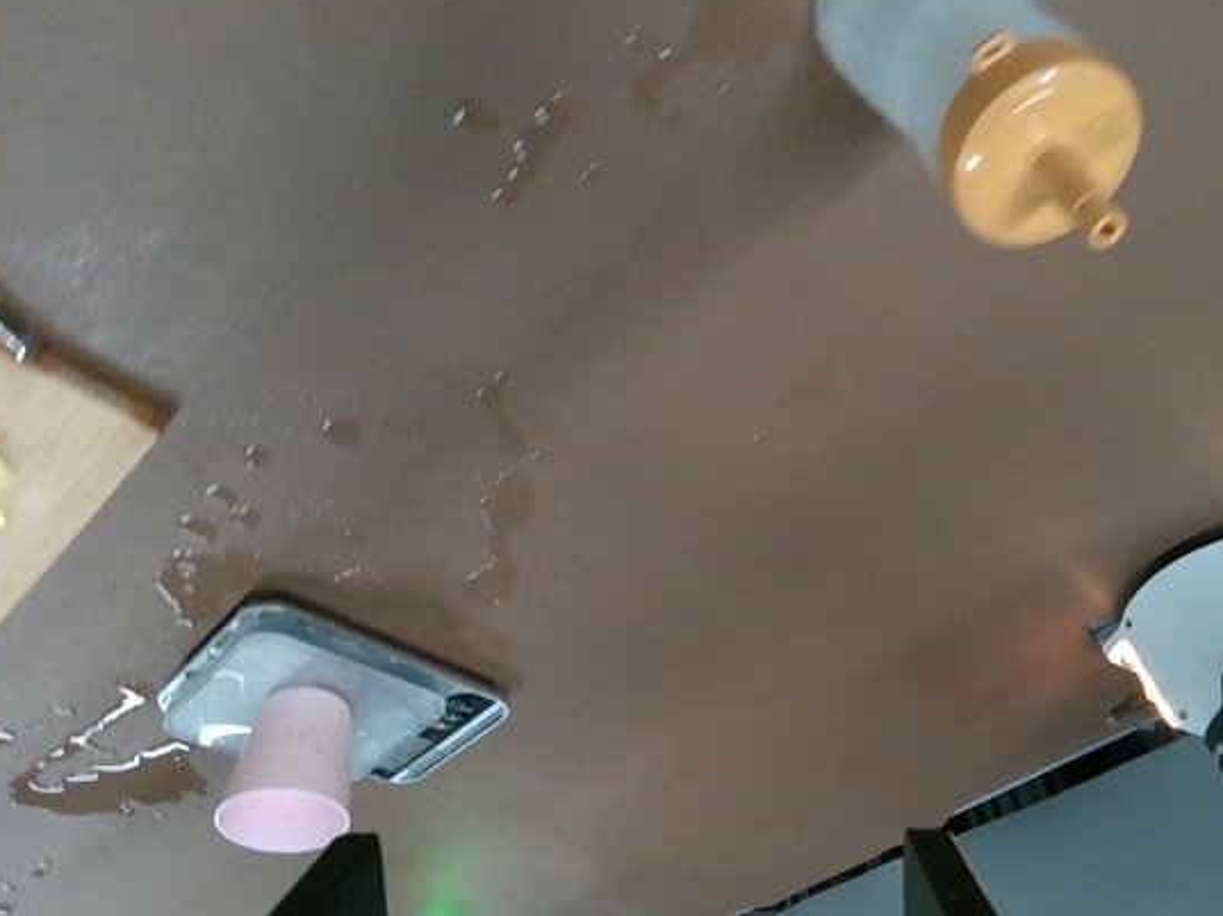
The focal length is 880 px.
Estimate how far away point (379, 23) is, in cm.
34.2
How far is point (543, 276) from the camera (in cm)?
42.9
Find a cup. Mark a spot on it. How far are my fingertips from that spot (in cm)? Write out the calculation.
Where the fingertips would meet: at (646, 841), depth: about 16.4 cm
Cup: at (290, 769), depth: about 52.1 cm
Ahead = object depth - fingertip depth = 52.1 - 16.4 = 35.7 cm
Right of the fingertips: about -23.5 cm
Down from the fingertips: about 8.8 cm
Straight-line distance = sqrt(ahead^2 + right^2 + down^2) = sqrt(35.7^2 + (-23.5)^2 + 8.8^2) = 43.6 cm
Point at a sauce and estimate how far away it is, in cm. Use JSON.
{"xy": [971, 67], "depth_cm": 25.0}
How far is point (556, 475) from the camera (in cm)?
52.3
